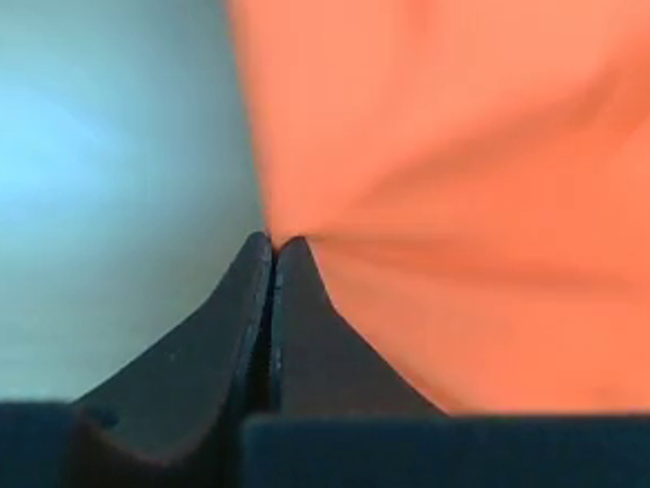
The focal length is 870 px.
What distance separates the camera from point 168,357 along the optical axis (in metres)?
0.095

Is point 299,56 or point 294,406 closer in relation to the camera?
point 294,406

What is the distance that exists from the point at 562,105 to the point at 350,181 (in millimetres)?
75

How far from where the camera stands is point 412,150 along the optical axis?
0.888ft

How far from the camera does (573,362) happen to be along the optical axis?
288 millimetres

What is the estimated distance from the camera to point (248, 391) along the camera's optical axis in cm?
8.6

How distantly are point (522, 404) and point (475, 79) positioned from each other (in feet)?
0.341

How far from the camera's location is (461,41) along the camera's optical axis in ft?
0.906

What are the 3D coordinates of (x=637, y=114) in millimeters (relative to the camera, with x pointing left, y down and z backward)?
(-106, -44, -294)

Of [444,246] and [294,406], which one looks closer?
[294,406]

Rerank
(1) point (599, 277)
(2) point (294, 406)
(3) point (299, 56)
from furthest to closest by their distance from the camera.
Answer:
(1) point (599, 277)
(3) point (299, 56)
(2) point (294, 406)

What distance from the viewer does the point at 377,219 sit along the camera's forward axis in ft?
0.902

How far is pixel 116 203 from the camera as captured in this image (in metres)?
0.287

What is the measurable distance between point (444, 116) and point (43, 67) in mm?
132

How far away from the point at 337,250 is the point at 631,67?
0.116 metres

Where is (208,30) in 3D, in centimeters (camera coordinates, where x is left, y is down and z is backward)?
(4.0, -7.3, -29.0)

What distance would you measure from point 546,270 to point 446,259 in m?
0.034

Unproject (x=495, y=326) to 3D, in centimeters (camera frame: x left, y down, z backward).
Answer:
(-5.5, 2.6, -28.6)

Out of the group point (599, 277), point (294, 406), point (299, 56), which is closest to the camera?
point (294, 406)

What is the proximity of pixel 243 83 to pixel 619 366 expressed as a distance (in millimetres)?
155

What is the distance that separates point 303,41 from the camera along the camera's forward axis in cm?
27.3

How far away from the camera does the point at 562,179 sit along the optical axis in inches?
11.44
